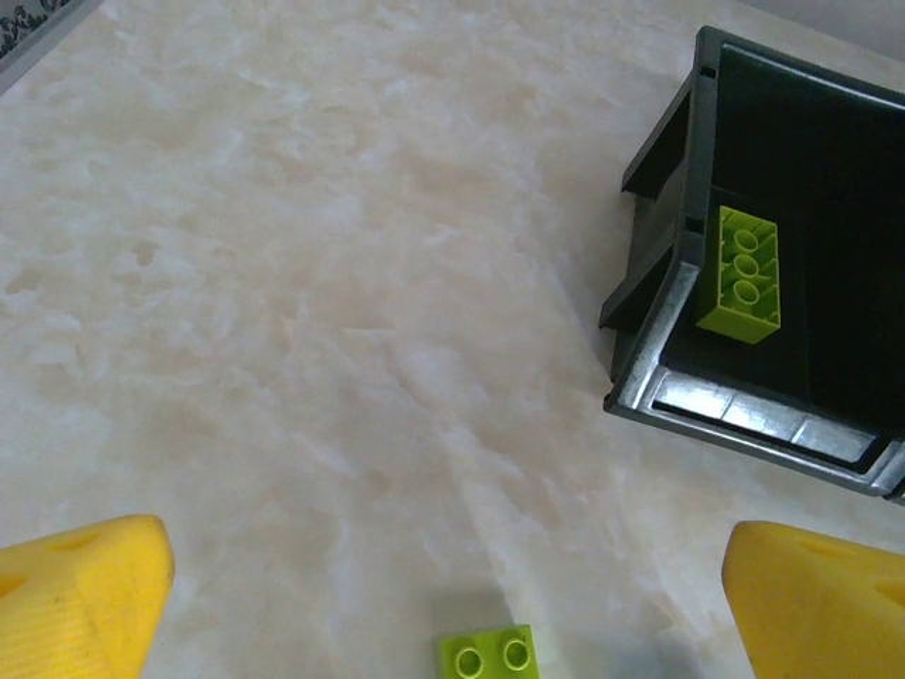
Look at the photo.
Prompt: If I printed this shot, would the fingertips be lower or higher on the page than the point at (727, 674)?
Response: higher

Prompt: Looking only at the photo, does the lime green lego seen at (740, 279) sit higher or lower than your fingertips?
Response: higher

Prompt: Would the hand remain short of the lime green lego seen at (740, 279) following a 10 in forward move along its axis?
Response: nope

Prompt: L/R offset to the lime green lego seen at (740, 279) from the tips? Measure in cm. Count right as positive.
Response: 14.1

